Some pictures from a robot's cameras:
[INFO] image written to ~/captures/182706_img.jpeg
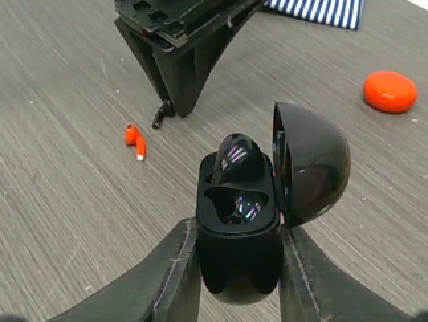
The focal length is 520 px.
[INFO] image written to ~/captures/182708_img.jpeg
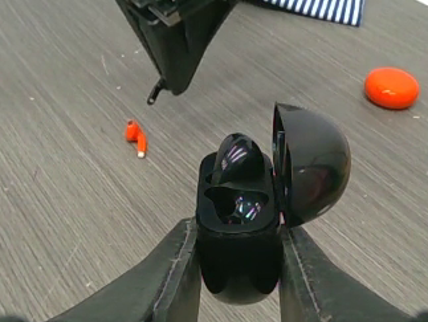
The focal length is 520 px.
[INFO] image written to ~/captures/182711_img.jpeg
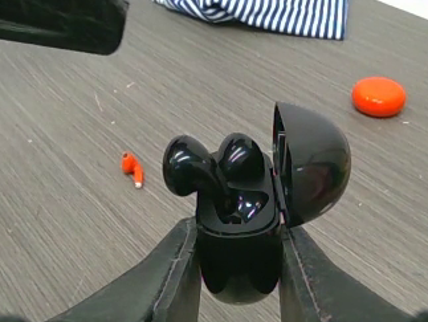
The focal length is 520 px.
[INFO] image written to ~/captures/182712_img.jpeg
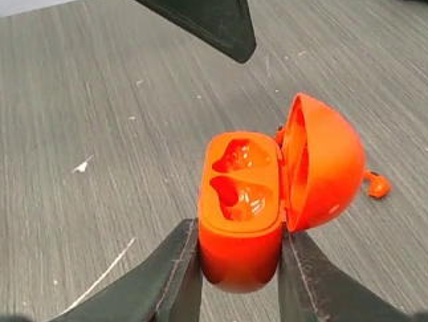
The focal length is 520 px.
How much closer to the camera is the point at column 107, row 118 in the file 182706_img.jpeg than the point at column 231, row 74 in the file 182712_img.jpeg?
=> 7.5 centimeters
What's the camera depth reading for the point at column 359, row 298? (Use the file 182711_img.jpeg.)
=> About 8.7 centimeters
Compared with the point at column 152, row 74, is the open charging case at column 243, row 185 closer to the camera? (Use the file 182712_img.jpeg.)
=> Yes
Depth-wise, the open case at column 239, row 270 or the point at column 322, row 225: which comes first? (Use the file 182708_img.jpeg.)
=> The open case at column 239, row 270
